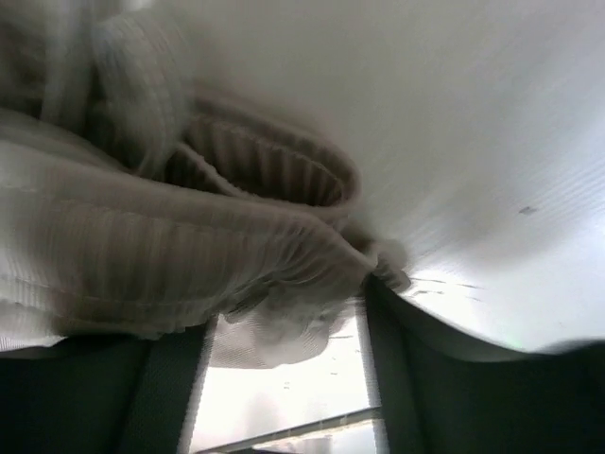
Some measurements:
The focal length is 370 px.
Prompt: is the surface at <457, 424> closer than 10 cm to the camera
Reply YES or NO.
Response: YES

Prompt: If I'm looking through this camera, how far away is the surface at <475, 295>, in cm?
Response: 16.2 cm, roughly.

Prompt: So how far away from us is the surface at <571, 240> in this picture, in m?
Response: The surface at <571, 240> sits about 0.127 m away.

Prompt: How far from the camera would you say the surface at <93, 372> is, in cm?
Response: 6.5 cm.

